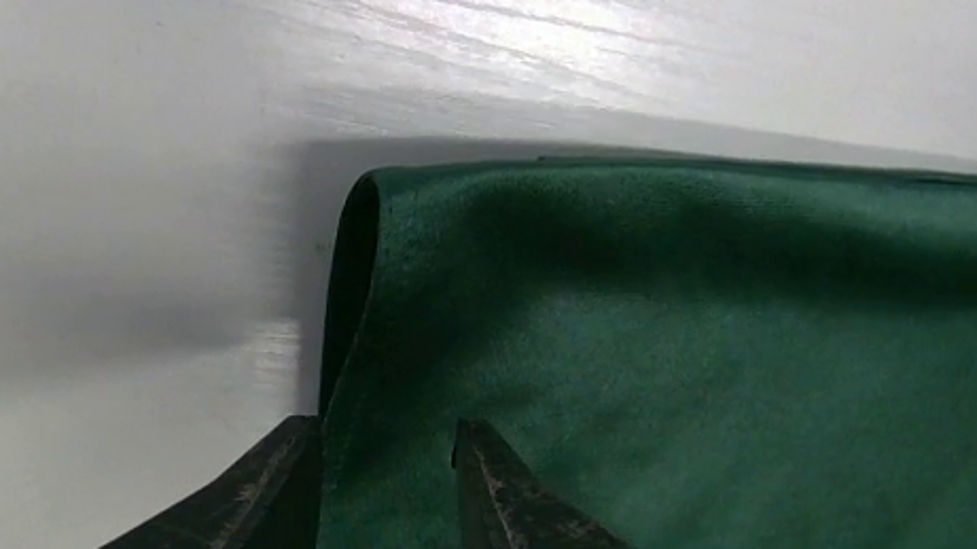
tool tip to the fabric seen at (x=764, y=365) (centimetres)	11.6
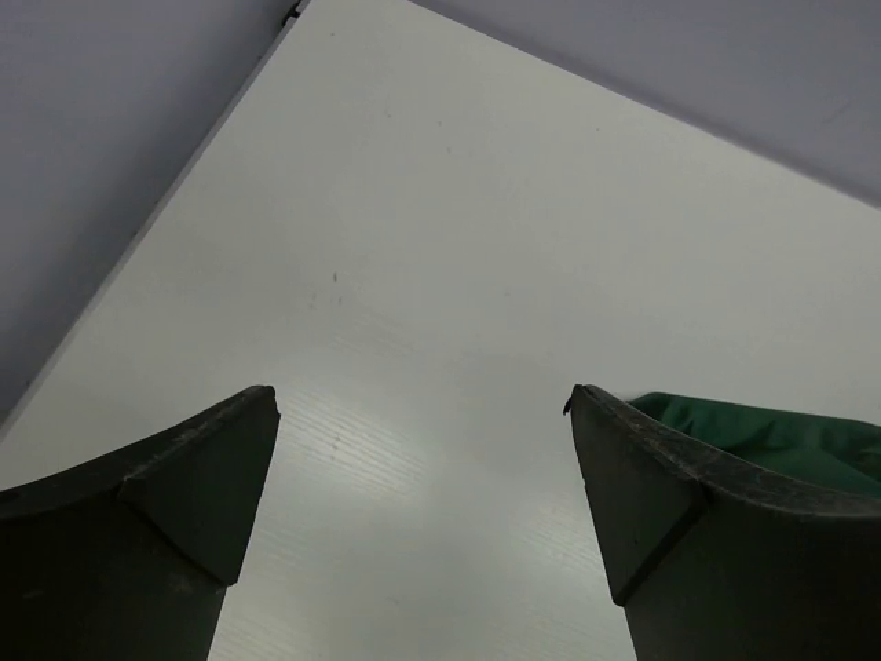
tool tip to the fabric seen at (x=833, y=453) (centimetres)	42.6
